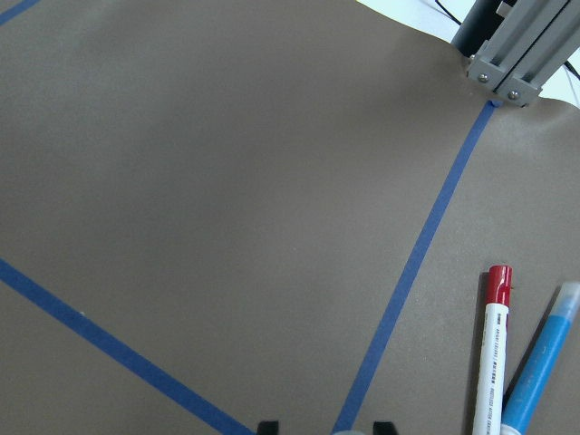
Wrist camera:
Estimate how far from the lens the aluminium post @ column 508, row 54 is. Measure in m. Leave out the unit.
0.37
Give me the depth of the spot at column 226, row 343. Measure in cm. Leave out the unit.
26
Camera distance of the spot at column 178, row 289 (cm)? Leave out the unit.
28
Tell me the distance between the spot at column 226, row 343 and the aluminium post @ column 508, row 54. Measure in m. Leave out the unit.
0.35
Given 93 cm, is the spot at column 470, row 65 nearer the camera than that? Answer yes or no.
Yes.
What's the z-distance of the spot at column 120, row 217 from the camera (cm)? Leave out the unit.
29
